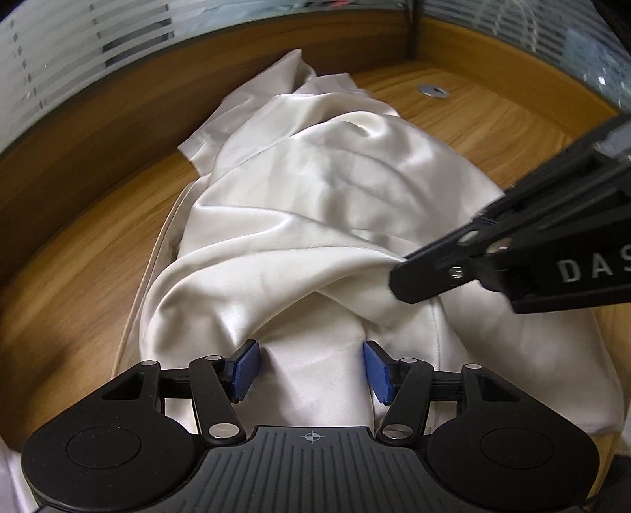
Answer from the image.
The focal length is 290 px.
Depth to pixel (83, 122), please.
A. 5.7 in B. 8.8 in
B

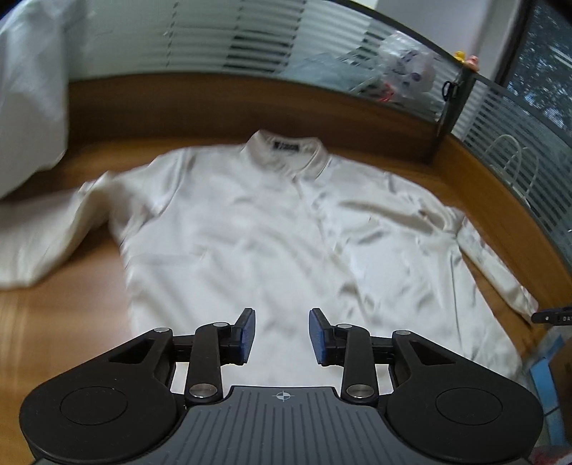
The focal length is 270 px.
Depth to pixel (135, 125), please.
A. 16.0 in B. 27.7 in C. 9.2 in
A

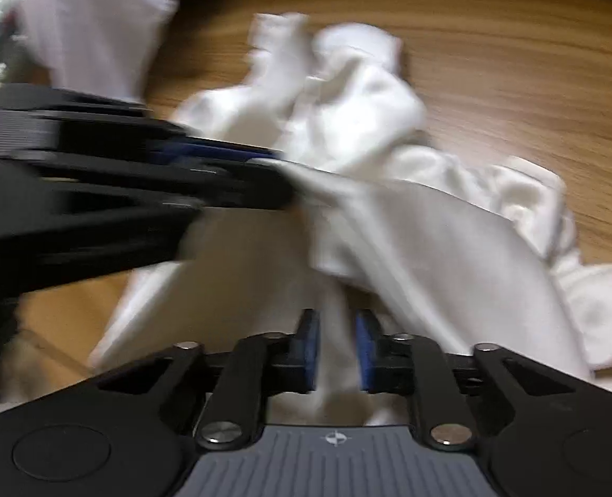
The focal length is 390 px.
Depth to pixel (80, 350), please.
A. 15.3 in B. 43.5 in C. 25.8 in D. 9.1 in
A

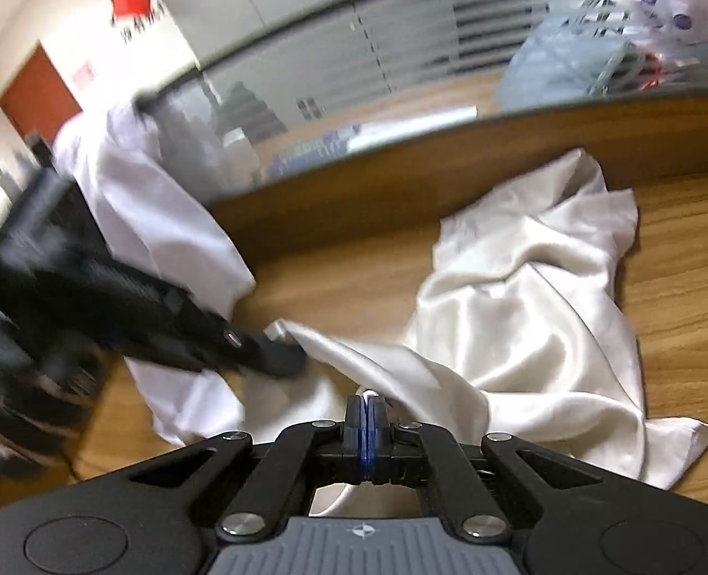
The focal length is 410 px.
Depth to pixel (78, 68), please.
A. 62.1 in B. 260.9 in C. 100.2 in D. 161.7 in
C

